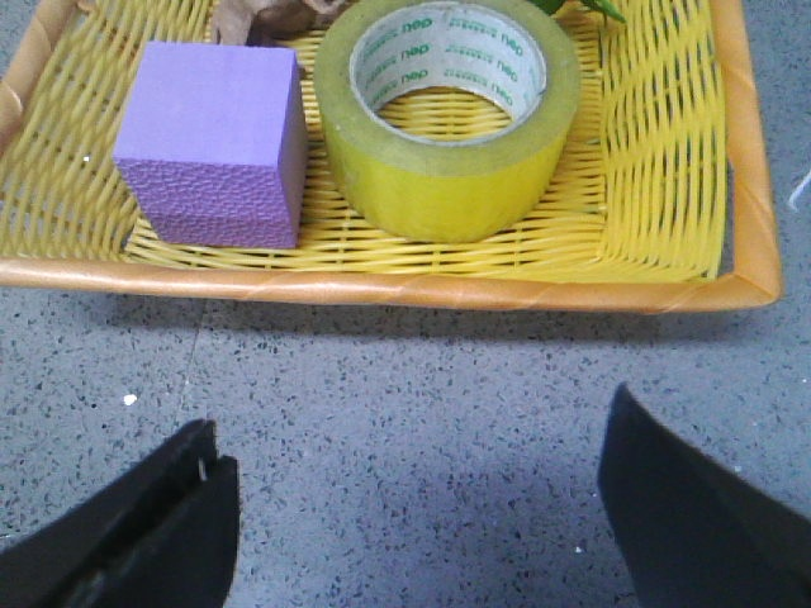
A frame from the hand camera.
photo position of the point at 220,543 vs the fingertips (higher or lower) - lower
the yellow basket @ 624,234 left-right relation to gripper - right
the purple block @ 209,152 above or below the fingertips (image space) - above
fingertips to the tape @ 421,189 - 14.7 cm
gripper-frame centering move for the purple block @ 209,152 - 7.4 cm to the left, then 3.8 cm up
